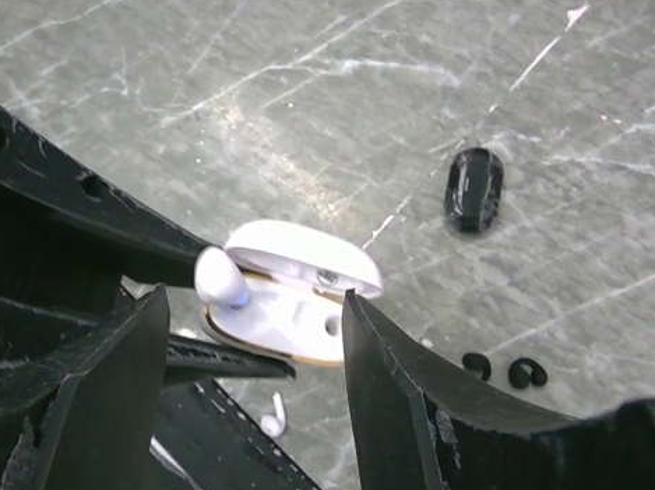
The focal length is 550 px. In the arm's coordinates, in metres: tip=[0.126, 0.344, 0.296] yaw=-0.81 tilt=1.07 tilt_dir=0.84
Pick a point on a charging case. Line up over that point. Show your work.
Charging case: at (299, 270)
Spot straight below the gripper: (265, 312)
Error right in the image ≈ 0.010 m
Error up in the image ≈ 0.014 m
Image right, in the arm's axes = (cos(yaw), sin(yaw)) = (cos(-0.81), sin(-0.81)) = (0.689, -0.724)
Image up, in the arm's axes = (-sin(yaw), cos(yaw)) = (0.724, 0.689)
Move = error right * image right + error up * image up = 0.010 * (0.689, -0.724) + 0.014 * (0.724, 0.689) = (0.017, 0.002) m
New position = tip + move = (0.126, 0.344) + (0.017, 0.002) = (0.143, 0.346) m
Length of the move = sqrt(0.017^2 + 0.002^2) = 0.017 m
Already lined up (within 0.02 m)? 0.017 < 0.02, so yes
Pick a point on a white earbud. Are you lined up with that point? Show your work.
White earbud: at (219, 282)
Spot straight below the gripper: (265, 312)
Error right in the image ≈ -0.012 m
Error up in the image ≈ 0.008 m
Image right, in the arm's axes = (cos(yaw), sin(yaw)) = (cos(-0.81), sin(-0.81)) = (0.689, -0.724)
Image up, in the arm's axes = (-sin(yaw), cos(yaw)) = (0.724, 0.689)
Move = error right * image right + error up * image up = -0.012 * (0.689, -0.724) + 0.008 * (0.724, 0.689) = (-0.002, 0.014) m
New position = tip + move = (0.126, 0.344) + (-0.002, 0.014) = (0.124, 0.358) m
Length of the move = sqrt((-0.002)^2 + 0.014^2) = 0.014 m
Lined up (within 0.02 m)? 0.014 < 0.02, so yes
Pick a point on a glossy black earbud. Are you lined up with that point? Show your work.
Glossy black earbud: at (520, 377)
Spot straight below the gripper: (265, 312)
Error right in the image ≈ 0.147 m
Error up in the image ≈ -0.032 m
Image right, in the arm's axes = (cos(yaw), sin(yaw)) = (cos(-0.81), sin(-0.81)) = (0.689, -0.724)
Image up, in the arm's axes = (-sin(yaw), cos(yaw)) = (0.724, 0.689)
Move = error right * image right + error up * image up = 0.147 * (0.689, -0.724) + (-0.032) * (0.724, 0.689) = (0.078, -0.128) m
New position = tip + move = (0.126, 0.344) + (0.078, -0.128) = (0.204, 0.216) m
Length of the move = sqrt(0.078^2 + (-0.128)^2) = 0.150 m
Lined up (within 0.02 m)? 0.150 >= 0.02, so no
